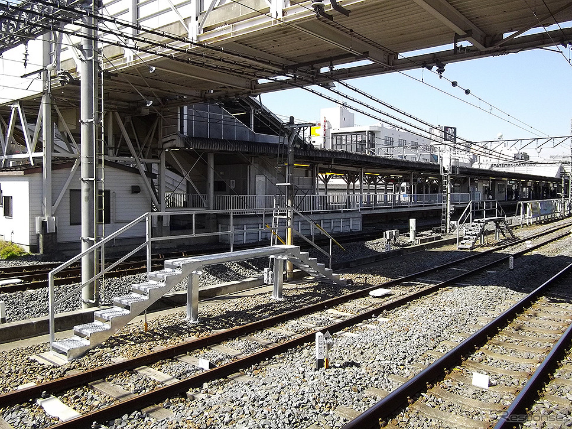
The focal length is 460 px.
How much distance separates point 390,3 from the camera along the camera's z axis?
31.1 ft

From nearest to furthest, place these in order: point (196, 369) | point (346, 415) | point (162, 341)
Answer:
point (346, 415), point (196, 369), point (162, 341)

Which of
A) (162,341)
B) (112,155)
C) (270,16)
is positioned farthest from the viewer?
(112,155)

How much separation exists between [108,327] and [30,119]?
22.9 meters

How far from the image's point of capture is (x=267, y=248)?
11.6m

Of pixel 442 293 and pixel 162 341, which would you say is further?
pixel 442 293

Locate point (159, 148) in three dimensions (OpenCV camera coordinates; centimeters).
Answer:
(-582, -303, 2123)

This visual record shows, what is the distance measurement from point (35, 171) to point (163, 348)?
1216cm

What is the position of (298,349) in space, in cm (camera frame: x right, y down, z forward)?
(20, 228, 779)

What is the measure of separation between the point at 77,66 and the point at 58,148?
34.1 ft

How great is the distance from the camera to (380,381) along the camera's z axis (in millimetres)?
6320

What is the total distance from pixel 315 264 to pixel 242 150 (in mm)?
10873

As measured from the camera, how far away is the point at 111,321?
25.5 feet

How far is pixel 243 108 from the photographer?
83.3 ft

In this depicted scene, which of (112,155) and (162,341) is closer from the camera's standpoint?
(162,341)

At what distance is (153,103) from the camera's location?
19.6m

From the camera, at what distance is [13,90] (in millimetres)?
18875

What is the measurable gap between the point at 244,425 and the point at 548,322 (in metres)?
7.34

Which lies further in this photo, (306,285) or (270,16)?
(306,285)

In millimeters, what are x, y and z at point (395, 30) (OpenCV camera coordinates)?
(2647, -4446, 11164)

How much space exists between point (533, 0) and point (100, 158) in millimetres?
9947

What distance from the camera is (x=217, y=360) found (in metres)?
7.24

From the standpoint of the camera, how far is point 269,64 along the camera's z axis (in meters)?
12.2
